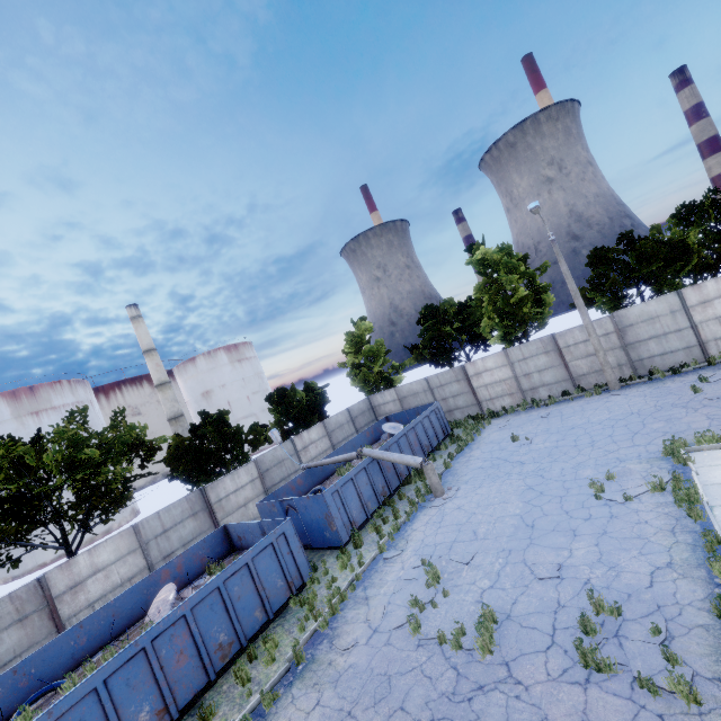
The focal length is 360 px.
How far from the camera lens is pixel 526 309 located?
859 inches

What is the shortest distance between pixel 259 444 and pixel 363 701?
55.8 ft

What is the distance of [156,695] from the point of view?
8.30 meters

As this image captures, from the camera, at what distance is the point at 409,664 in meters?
7.59

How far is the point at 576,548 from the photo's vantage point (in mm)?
8930

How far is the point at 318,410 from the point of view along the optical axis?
28812mm

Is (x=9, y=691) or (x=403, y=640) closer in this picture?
(x=403, y=640)

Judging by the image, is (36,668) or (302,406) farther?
(302,406)

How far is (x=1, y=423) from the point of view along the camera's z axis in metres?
34.8

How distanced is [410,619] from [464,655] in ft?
5.63

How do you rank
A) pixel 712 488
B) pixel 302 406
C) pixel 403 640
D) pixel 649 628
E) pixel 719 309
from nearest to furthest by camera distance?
1. pixel 649 628
2. pixel 403 640
3. pixel 712 488
4. pixel 719 309
5. pixel 302 406

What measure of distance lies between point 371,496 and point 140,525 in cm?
971

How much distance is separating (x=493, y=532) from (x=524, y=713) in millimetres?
5349

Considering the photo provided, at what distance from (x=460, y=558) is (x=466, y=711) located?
426cm

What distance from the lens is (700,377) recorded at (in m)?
15.3

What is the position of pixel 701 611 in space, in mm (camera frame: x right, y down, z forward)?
(5923, 4357, 6266)

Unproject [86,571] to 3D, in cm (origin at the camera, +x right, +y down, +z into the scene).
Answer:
(-1013, 780, 1331)

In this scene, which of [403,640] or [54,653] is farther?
[54,653]

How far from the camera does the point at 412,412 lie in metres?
24.2

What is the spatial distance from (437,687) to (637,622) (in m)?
3.84

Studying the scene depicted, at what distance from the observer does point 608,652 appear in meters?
6.16

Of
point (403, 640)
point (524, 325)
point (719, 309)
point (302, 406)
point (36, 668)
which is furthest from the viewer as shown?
point (302, 406)

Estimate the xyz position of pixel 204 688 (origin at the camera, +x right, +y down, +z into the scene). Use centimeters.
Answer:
(-397, 835, 916)
